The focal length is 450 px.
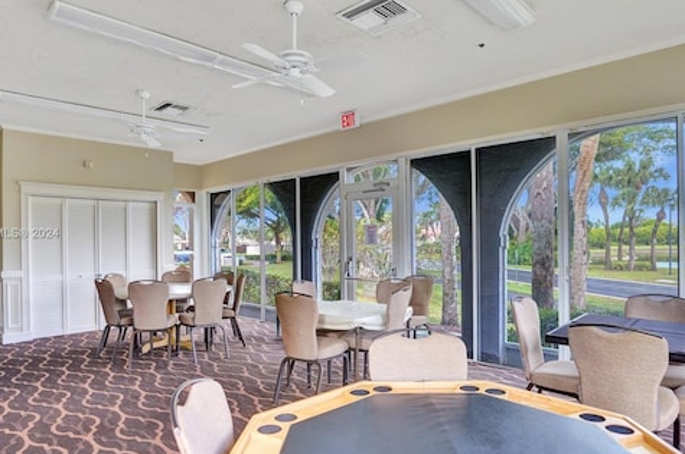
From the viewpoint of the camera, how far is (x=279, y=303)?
13.1 ft

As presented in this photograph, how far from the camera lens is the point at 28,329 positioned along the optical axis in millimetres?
6563

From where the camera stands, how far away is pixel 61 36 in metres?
3.75

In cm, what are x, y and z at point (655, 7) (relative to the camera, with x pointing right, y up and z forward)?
(235, 164, 346)

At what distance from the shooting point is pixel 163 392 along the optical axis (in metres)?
4.30

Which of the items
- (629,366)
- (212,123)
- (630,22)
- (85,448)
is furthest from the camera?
(212,123)

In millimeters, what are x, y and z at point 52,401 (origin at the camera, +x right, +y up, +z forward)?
(-2636, -1587, 4041)

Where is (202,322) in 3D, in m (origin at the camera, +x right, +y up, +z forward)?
(-1.69, -1.15, 5.41)

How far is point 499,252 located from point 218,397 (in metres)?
4.18

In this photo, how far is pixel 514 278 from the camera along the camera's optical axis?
5110 mm

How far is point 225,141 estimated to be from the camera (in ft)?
25.8

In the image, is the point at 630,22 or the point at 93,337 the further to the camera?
the point at 93,337

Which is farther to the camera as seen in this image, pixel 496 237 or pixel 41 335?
pixel 41 335

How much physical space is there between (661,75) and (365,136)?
136 inches

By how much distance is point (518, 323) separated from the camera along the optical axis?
10.7 ft

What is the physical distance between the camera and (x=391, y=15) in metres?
3.45

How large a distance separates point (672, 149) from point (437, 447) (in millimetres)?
4012

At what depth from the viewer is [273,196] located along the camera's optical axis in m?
8.20

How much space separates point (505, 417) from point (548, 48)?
357 centimetres

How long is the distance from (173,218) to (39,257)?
8.94 feet

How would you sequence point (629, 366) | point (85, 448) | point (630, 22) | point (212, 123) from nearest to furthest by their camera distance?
1. point (629, 366)
2. point (85, 448)
3. point (630, 22)
4. point (212, 123)

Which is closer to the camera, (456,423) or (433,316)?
(456,423)

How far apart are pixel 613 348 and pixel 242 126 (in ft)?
18.8
